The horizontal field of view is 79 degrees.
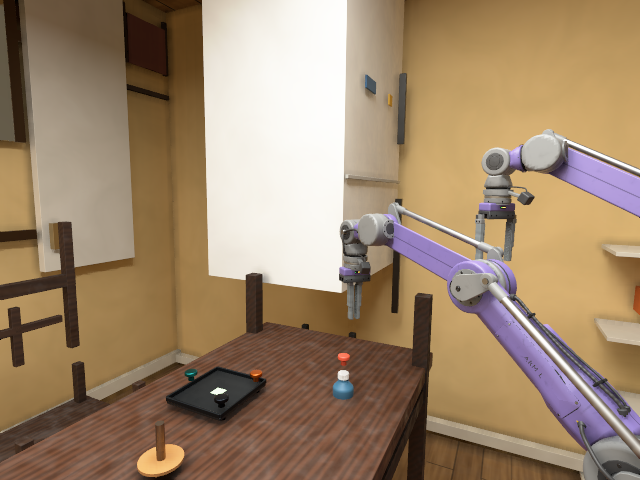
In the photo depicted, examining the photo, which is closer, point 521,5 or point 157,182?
point 521,5

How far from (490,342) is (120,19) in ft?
9.309

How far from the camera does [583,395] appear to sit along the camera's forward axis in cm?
51.7

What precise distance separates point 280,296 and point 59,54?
72.25 inches

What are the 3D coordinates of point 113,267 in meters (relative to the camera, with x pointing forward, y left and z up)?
(2.498, 1.337, -0.178)

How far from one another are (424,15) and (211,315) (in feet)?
7.692

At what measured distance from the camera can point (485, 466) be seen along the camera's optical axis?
195.3cm

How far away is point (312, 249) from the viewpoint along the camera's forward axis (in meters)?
1.496

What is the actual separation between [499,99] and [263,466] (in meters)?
1.871

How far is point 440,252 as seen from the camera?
832 mm

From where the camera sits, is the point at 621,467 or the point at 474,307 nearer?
the point at 621,467

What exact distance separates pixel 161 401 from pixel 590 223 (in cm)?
190.2

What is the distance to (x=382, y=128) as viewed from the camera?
70.54 inches

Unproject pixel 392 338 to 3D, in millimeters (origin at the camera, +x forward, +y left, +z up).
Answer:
(2257, -424, -576)

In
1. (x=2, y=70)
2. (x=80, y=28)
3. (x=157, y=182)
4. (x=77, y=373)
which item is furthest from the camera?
(x=157, y=182)

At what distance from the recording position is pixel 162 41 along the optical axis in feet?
8.800

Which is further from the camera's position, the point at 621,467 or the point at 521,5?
the point at 521,5

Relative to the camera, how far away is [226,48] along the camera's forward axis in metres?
1.572

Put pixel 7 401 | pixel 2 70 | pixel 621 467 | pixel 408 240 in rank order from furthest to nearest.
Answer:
1. pixel 7 401
2. pixel 2 70
3. pixel 408 240
4. pixel 621 467

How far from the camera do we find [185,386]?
1.077 metres

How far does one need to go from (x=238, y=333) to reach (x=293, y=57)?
6.386 ft

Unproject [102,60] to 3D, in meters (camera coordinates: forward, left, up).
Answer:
(2.256, 1.272, 1.050)

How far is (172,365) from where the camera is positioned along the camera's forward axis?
3006 millimetres
